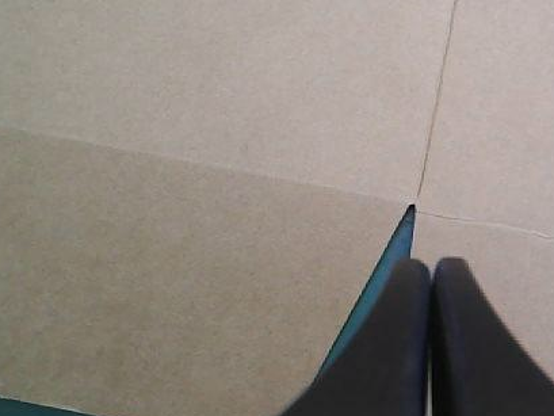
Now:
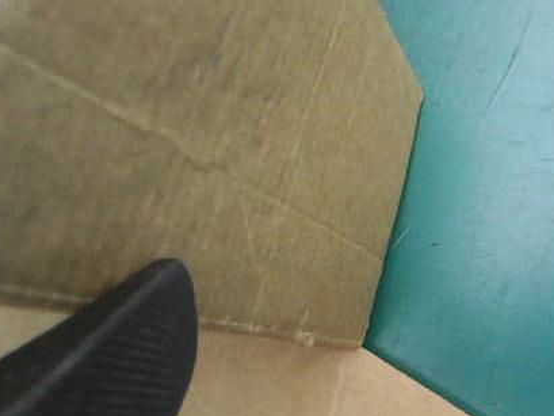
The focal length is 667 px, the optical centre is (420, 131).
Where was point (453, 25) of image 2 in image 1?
out of view
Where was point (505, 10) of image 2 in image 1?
out of view
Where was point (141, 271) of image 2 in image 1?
on the gripper
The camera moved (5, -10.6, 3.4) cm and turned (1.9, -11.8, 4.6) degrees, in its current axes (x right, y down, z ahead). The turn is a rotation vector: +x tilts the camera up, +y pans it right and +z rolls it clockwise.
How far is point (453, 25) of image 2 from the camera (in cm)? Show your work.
Match in image 1: out of view, so can't triangulate
Depth by eye ≈ 27.2 cm
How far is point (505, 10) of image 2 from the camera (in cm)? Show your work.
Match in image 1: out of view, so can't triangulate
Depth by eye ≈ 26.9 cm
